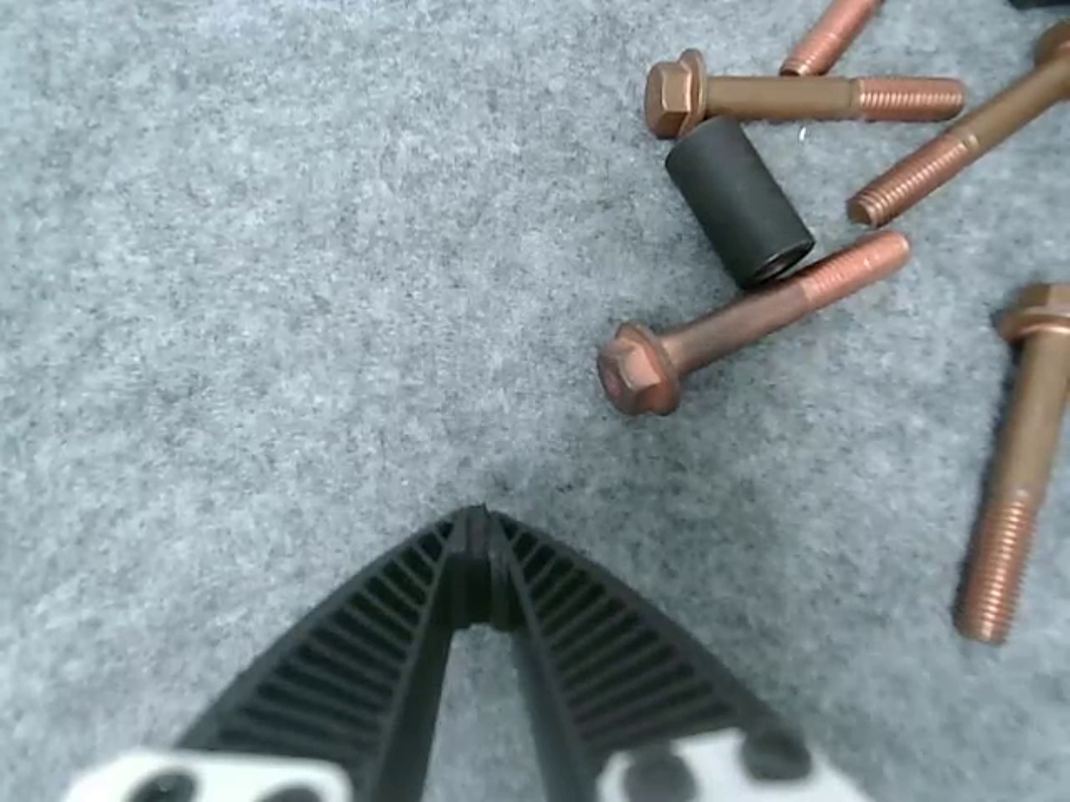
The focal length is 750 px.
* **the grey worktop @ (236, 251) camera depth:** 16.9cm.
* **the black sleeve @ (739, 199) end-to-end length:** 3.6cm.
